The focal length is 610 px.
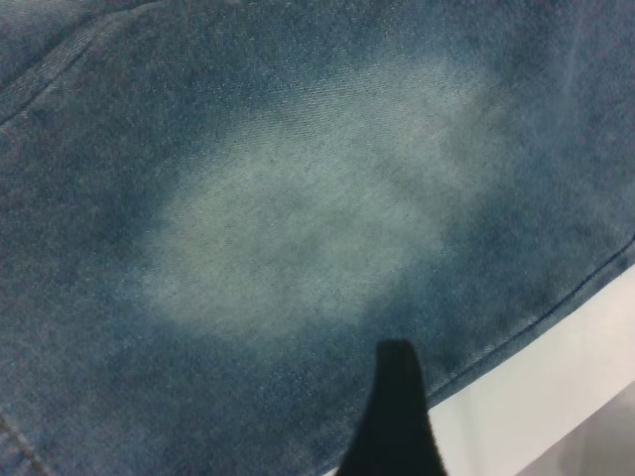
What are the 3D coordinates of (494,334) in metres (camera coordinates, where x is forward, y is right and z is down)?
(0.253, 0.070, 0.037)

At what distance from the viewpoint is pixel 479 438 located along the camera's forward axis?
0.860 ft

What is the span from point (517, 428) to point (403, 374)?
17.8 cm

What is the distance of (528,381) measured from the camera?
0.265 metres

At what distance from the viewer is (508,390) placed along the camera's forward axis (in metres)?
0.264

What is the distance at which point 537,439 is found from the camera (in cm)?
26.5

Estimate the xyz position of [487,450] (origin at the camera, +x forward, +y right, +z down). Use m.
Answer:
(0.262, 0.070, 0.088)

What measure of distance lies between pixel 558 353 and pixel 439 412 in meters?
0.059

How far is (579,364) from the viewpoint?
0.269 meters

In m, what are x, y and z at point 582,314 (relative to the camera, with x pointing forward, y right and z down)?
(0.270, 0.114, 0.031)

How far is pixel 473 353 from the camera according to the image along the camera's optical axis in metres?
0.252

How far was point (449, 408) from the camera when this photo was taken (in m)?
0.262

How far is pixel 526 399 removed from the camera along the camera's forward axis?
265mm

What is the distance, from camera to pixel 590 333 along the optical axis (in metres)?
0.270
